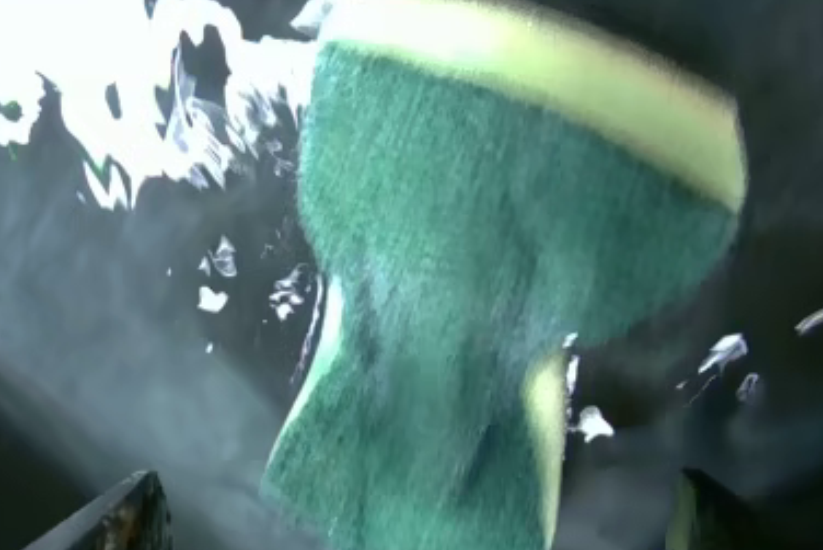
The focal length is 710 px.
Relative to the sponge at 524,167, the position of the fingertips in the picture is lower.
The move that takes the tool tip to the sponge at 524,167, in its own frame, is 1 centimeter right, 5 centimeters up and 1 centimeter forward.
